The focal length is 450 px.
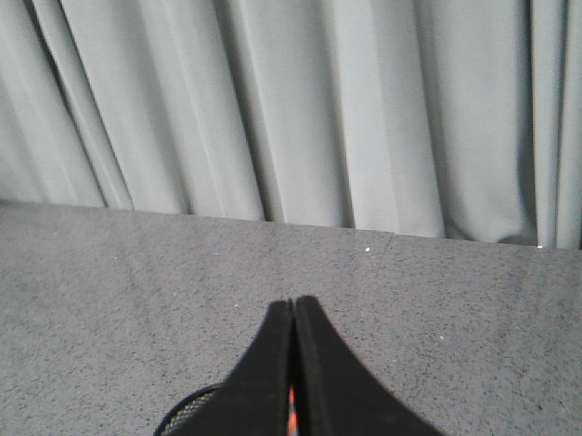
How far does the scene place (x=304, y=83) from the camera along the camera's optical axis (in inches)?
24.58

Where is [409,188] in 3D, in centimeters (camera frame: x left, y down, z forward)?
(-16.4, -4.0, 62.7)

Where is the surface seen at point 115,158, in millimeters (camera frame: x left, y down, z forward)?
(316, -108, 824)

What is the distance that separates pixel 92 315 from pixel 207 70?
0.37 meters

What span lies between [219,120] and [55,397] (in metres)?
0.41

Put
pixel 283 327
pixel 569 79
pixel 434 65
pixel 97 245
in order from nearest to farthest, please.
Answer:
pixel 283 327, pixel 569 79, pixel 434 65, pixel 97 245

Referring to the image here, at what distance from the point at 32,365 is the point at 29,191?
55.3cm

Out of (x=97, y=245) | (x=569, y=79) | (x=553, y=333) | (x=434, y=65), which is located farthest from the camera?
(x=97, y=245)

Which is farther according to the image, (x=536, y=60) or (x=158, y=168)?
(x=158, y=168)

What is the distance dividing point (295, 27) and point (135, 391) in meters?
0.47

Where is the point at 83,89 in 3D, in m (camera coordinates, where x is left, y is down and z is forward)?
(0.344, -0.213, 0.758)

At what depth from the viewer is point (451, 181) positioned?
64.8 centimetres

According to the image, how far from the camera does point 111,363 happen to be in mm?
513

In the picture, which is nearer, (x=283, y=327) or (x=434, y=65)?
(x=283, y=327)

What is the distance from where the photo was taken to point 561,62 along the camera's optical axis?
506mm

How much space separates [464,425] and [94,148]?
2.349ft

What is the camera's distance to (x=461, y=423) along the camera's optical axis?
38.6 cm

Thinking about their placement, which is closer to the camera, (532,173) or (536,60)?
(536,60)

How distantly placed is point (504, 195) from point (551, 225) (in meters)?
0.07

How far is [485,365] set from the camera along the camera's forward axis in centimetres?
43.5

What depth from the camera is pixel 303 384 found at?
3.35 inches

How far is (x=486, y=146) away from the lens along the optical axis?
601mm

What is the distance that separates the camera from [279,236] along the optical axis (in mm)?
700
